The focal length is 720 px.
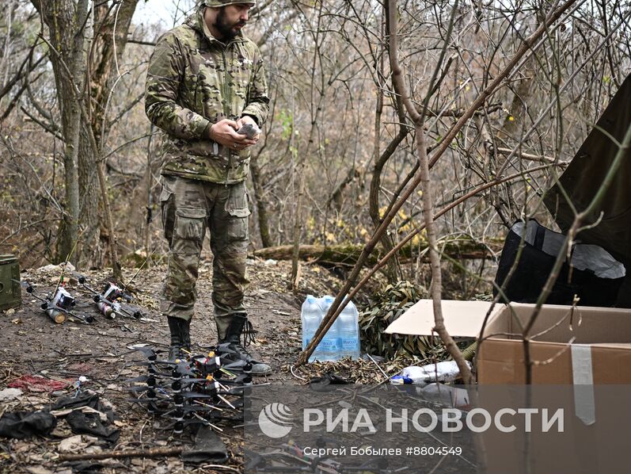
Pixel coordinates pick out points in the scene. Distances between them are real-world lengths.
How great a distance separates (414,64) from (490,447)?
4670 millimetres

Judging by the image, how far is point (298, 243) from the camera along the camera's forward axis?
6781mm

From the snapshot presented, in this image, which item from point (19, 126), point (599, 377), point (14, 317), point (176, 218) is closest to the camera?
point (599, 377)

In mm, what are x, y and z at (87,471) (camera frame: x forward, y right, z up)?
(2789, -887, -906)

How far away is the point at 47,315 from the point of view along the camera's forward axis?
16.3 feet

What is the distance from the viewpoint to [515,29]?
13.9 feet

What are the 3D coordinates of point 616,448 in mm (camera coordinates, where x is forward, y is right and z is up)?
(2608, 1008, -708)

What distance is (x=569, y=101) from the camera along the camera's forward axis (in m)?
5.63

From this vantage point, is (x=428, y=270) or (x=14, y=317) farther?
(x=428, y=270)

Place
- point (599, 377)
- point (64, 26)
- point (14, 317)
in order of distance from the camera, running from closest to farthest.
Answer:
point (599, 377)
point (14, 317)
point (64, 26)

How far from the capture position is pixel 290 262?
26.5 ft

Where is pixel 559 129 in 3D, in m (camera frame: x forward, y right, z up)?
(4.01, 1.31, 0.58)

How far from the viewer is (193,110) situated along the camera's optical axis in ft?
13.1

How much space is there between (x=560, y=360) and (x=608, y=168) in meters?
1.16

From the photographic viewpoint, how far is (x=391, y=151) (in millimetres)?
5440

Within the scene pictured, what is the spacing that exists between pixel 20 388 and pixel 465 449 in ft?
7.07

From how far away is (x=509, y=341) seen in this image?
8.76 ft

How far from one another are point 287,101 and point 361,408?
6.74 meters

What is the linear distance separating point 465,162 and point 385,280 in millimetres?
1852

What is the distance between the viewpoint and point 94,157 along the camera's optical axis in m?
6.45

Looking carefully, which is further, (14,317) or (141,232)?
(141,232)

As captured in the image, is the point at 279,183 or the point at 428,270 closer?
the point at 428,270

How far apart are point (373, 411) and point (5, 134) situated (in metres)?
8.33
